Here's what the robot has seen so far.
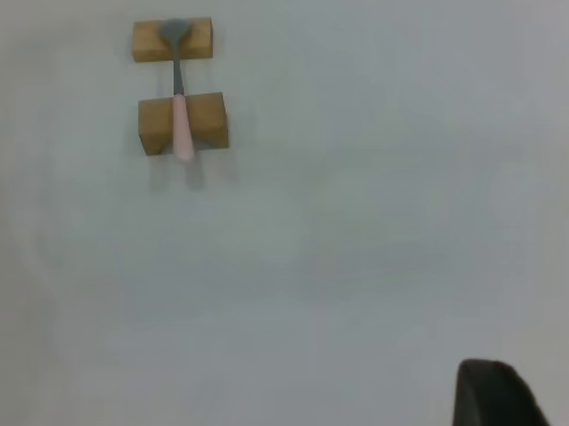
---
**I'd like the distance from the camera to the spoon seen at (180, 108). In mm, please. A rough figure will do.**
about 549 mm

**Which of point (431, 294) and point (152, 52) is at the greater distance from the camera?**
point (152, 52)

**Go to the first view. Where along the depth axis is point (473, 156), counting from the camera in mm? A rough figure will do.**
about 567 mm

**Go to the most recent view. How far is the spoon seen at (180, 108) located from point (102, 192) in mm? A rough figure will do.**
about 83 mm

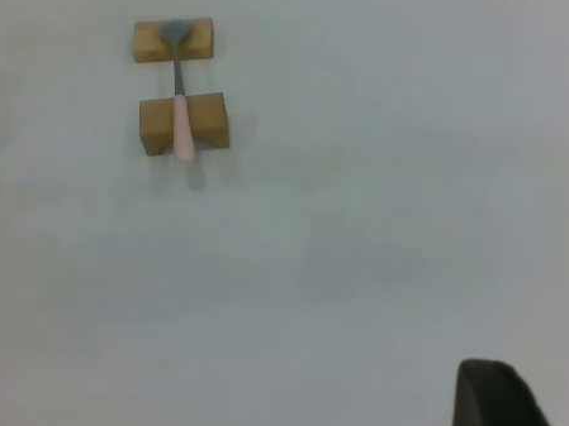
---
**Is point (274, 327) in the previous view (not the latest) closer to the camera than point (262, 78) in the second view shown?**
yes

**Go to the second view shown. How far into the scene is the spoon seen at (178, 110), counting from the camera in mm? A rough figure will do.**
about 549 mm

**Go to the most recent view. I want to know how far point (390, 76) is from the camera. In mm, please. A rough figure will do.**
about 604 mm

